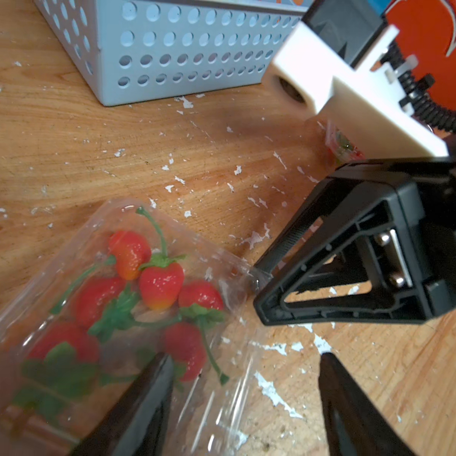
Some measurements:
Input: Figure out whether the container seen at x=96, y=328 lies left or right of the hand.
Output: Left.
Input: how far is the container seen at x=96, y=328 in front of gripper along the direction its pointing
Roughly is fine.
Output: 3 cm.
